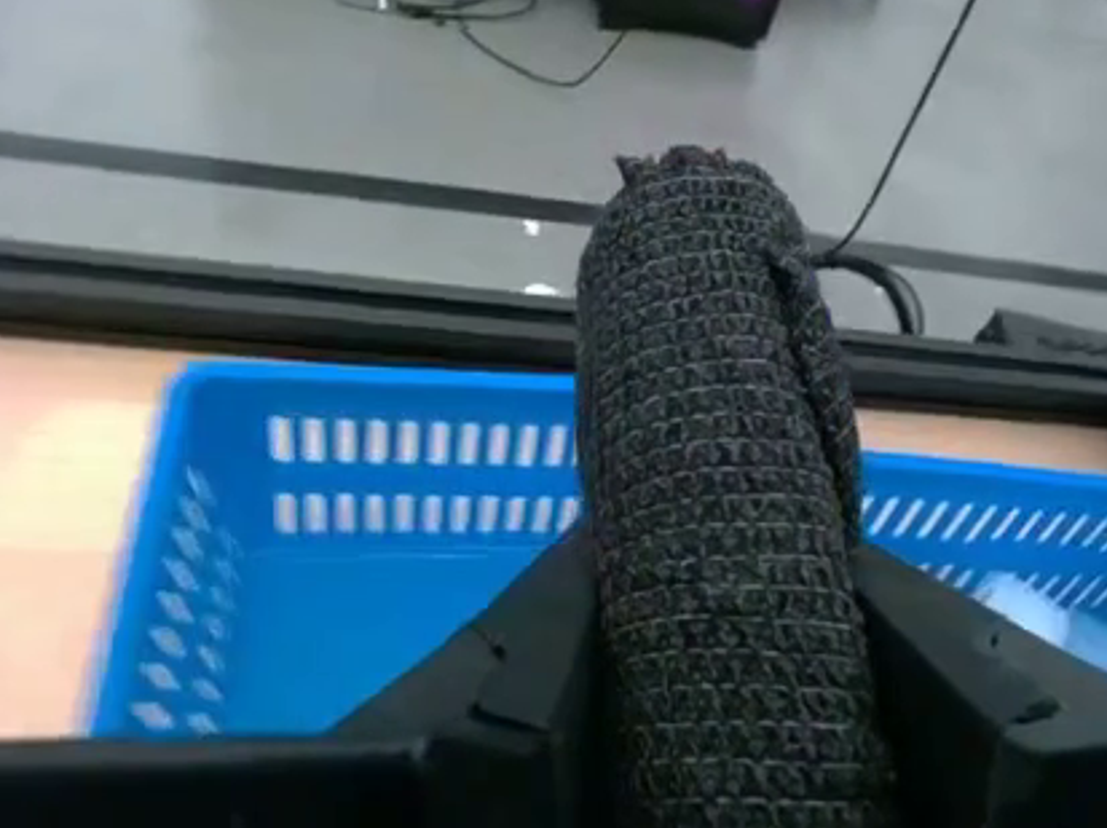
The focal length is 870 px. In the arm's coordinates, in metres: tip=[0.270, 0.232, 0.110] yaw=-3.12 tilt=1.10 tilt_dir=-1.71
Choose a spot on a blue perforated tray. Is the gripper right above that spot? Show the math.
Blue perforated tray: at (296, 558)
Going straight down, the gripper lands at: (703, 543)
Offset right in the image ≈ -0.062 m
Offset up in the image ≈ 0.052 m
Image right, in the arm's axes = (cos(yaw), sin(yaw)) = (cos(-3.12), sin(-3.12)) = (-1.000, -0.022)
Image up, in the arm's axes = (-sin(yaw), cos(yaw)) = (0.022, -1.000)
Move = offset right × image right + offset up × image up = -0.062 × (-1.000, -0.022) + 0.052 × (0.022, -1.000) = (0.063, -0.051) m
New position = tip + move = (0.270, 0.232) + (0.063, -0.051) = (0.333, 0.181) m
Length of the move = √(0.063² + (-0.051)²) = 0.081 m
Lined up (within 0.02 m)? 0.081 ≥ 0.02, so no
